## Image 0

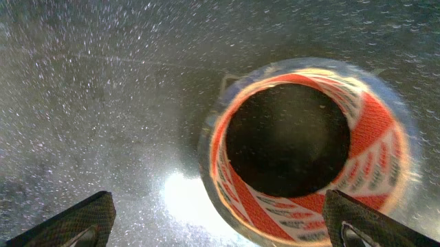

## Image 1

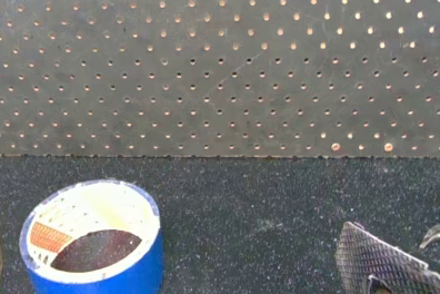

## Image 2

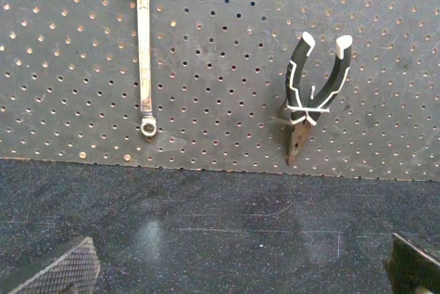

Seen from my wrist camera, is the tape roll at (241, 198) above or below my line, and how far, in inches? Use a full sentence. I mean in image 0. Seen from the wrist camera, the tape roll at (241, 198) sits off the gripper axis vertically, at 0.7 inches down.
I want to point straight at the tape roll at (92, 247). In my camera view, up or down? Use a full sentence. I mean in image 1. In the camera picture, the vertical way to aim at the tape roll at (92, 247) is down.
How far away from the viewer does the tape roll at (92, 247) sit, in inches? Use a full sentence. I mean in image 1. Along the camera's viewing axis, the tape roll at (92, 247) is 11.2 inches out.
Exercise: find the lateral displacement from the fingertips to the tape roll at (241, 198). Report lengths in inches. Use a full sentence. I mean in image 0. Taken left-right from the claw, the tape roll at (241, 198) is located 0.4 inches right.
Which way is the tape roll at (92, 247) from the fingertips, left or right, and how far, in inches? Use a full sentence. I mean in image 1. Measured left/right from the fingertips, the tape roll at (92, 247) sits 2.5 inches left.
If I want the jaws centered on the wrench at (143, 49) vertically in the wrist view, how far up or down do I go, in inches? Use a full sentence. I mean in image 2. Viewed through the wrist-mounted camera, the wrench at (143, 49) is displaced vertically from the gripper's boresight by 0.8 inches up.
